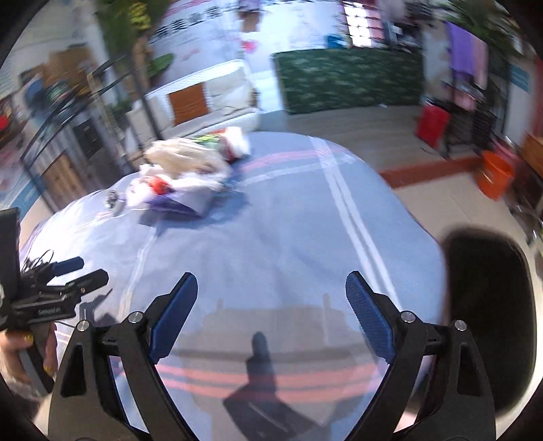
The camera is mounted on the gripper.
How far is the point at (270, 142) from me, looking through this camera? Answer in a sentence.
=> The range from the camera to the point at (270, 142) is 433 mm.
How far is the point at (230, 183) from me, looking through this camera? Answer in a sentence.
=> The range from the camera to the point at (230, 183) is 361 mm.
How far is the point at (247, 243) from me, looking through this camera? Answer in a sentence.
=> The range from the camera to the point at (247, 243) is 249 mm.
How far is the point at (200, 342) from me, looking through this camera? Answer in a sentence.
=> The range from the camera to the point at (200, 342) is 162 mm.
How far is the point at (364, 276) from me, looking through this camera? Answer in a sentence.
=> The range from the camera to the point at (364, 276) is 176 mm.
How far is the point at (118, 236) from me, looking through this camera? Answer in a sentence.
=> The range from the camera to the point at (118, 236) is 330 mm.
